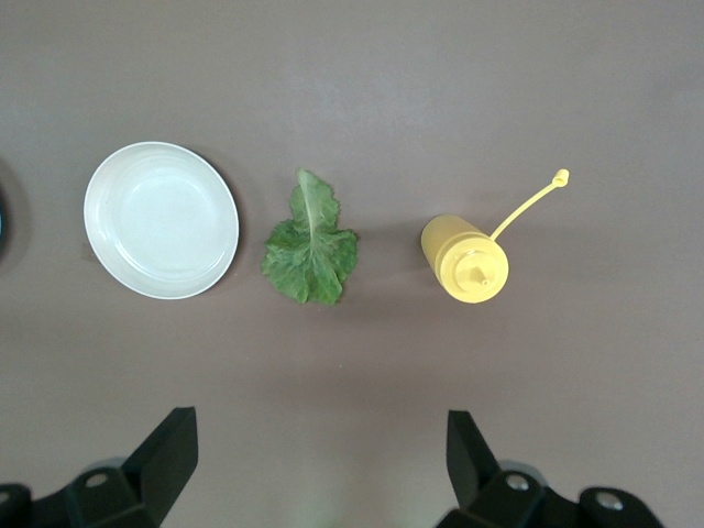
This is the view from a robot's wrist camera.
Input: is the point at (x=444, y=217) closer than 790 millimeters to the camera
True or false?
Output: True
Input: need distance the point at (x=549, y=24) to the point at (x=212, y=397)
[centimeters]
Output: Straight line: 64.3 centimeters.
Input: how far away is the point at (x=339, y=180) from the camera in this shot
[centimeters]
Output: Approximately 53.1 centimeters.
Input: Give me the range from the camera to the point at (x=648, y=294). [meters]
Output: That's 0.543 meters.
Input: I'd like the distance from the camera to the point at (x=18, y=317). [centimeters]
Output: Roughly 59.9 centimeters from the viewpoint.
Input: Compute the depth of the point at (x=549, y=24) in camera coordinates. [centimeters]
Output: 47.5 centimeters.
